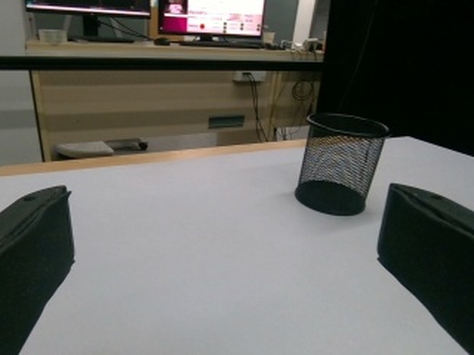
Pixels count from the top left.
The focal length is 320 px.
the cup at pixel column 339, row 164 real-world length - 4.9 inches.
